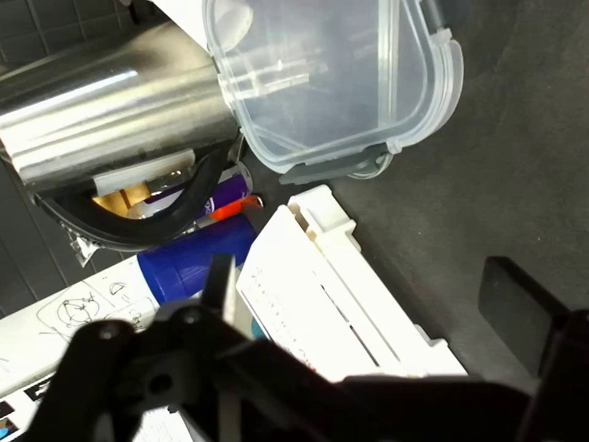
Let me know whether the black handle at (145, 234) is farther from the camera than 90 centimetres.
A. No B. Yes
A
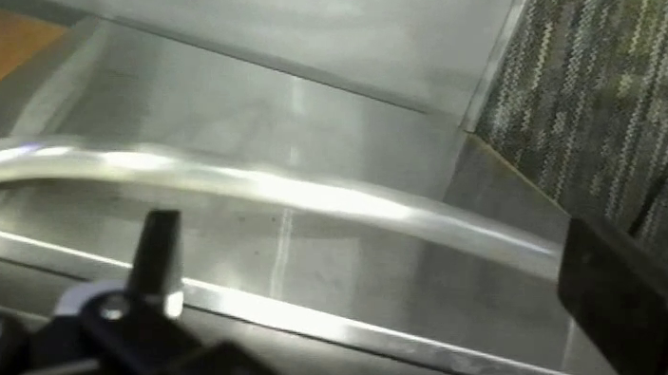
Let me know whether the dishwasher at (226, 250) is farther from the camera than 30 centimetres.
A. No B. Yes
B
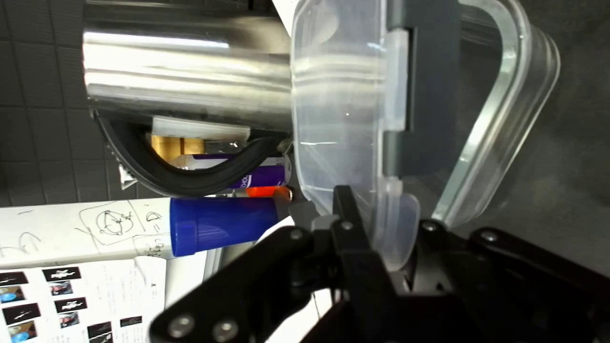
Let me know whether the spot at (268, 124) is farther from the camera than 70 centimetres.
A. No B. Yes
A
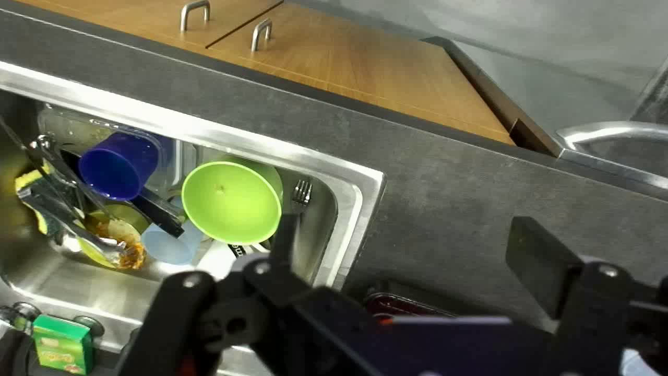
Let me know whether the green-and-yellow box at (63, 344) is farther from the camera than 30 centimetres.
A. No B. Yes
B
